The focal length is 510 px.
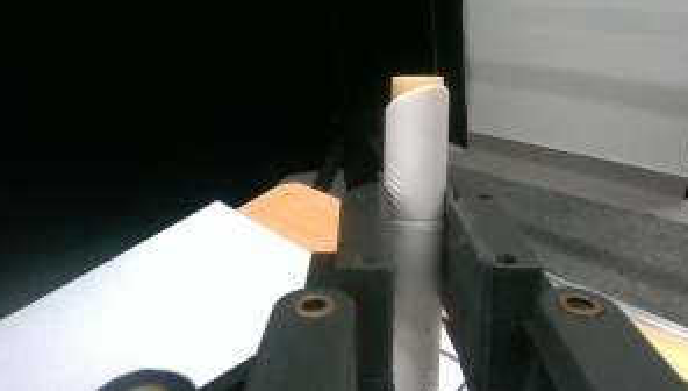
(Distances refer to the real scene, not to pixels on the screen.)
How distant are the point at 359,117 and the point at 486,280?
1418 mm

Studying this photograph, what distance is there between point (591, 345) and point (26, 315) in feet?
1.673

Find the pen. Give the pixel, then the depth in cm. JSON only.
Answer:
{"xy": [417, 138], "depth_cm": 9.2}

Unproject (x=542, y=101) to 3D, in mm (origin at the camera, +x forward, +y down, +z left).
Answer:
(1616, -308, -650)

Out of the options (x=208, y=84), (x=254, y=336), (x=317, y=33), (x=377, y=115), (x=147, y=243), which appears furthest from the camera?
(x=377, y=115)

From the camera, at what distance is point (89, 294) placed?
0.466 meters

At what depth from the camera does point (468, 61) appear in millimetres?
1760

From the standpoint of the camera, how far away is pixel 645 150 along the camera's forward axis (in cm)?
144.7

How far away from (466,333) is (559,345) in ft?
0.072

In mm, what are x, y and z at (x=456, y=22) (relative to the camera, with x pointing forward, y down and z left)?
(1689, -585, -383)

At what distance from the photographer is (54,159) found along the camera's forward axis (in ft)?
2.962

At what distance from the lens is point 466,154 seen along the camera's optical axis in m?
1.855

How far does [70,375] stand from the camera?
38.5 cm

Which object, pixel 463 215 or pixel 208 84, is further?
pixel 208 84

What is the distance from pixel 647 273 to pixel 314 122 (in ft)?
3.100

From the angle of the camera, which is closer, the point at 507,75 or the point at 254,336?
the point at 254,336

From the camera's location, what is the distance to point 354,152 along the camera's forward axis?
4.974 ft

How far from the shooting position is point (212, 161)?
117.5cm
